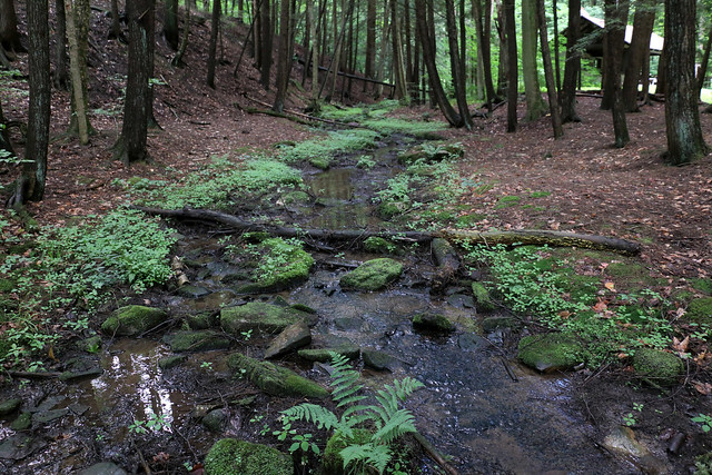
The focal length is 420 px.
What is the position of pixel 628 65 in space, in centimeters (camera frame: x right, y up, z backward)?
(937, 594, -1445)

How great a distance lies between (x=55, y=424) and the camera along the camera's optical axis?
11.1ft

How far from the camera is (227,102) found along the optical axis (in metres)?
19.7

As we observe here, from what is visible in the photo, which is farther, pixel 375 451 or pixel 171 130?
pixel 171 130

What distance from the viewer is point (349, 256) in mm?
7410

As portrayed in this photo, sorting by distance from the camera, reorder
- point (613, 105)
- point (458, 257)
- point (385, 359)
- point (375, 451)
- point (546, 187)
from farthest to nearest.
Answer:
point (613, 105) → point (546, 187) → point (458, 257) → point (385, 359) → point (375, 451)

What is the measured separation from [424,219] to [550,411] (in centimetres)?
520

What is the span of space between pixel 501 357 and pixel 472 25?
120 feet

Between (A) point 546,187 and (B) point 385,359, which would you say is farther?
(A) point 546,187

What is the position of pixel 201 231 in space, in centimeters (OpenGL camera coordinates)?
(-300, 11, -816)

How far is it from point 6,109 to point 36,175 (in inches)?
215

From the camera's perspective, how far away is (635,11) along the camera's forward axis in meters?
11.5

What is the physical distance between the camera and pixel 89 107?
1292 centimetres

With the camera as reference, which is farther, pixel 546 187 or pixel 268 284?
pixel 546 187

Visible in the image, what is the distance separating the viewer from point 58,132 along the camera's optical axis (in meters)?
10.7

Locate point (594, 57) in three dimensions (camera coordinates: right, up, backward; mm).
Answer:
(17263, 13038, -30344)

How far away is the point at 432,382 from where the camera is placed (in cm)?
418

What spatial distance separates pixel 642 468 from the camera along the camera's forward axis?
3.09 meters

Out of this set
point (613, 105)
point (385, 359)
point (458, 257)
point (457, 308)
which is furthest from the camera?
point (613, 105)

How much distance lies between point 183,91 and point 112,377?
16.5 meters

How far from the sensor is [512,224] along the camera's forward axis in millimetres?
7488

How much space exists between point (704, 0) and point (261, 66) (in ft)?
70.5

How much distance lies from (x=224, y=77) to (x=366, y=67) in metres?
15.8
